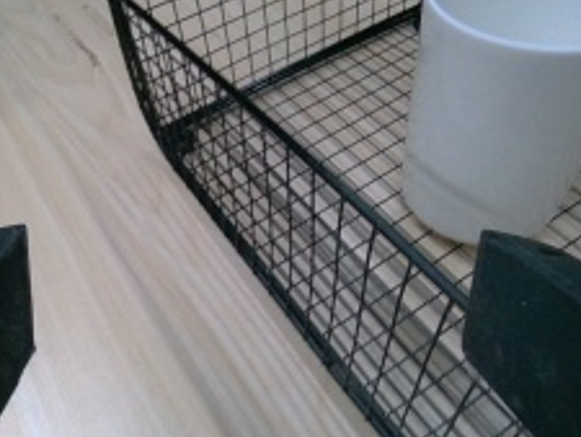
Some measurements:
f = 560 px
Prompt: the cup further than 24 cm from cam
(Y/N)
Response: N.

